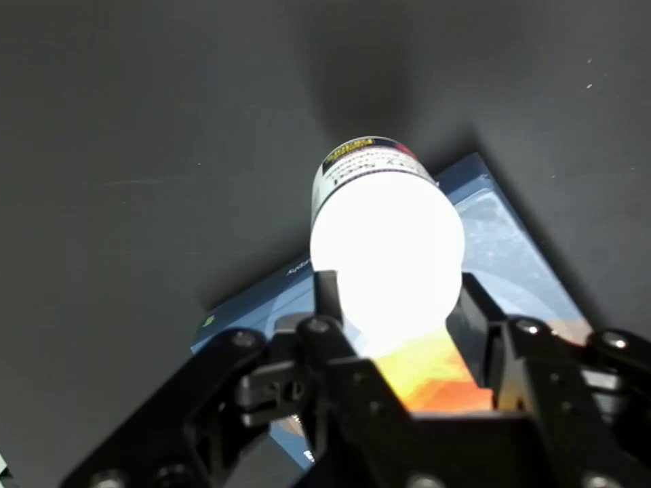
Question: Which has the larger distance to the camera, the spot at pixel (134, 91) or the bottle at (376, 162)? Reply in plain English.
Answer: The spot at pixel (134, 91).

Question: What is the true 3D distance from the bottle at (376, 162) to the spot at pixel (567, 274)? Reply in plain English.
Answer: That's roughly 8.1 inches.

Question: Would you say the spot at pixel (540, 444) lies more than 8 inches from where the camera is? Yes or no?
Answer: no

